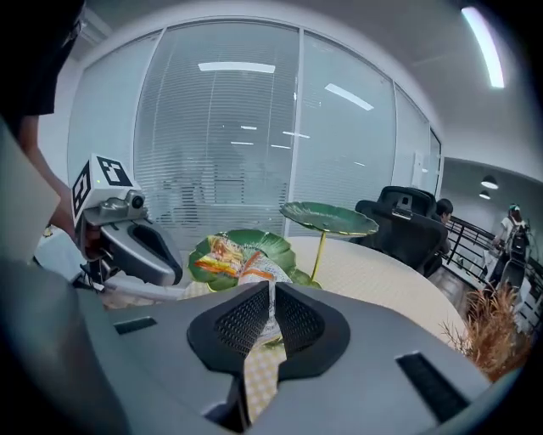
point [272, 109] rearward offset from the low plate at [274, 240] (cm) = 36.9
sensor-to-point [190, 244] distance (cm) = 85.4
sensor-to-point [276, 243] distance (cm) = 29.2
point [386, 274] depth estimate (cm) = 42.2
point [175, 235] camera depth (cm) = 80.7
camera-to-point [254, 194] distance (cm) = 83.1
d(point [315, 175], the low plate at [274, 240]) (cm) = 71.8
point [315, 175] camera depth (cm) = 84.9
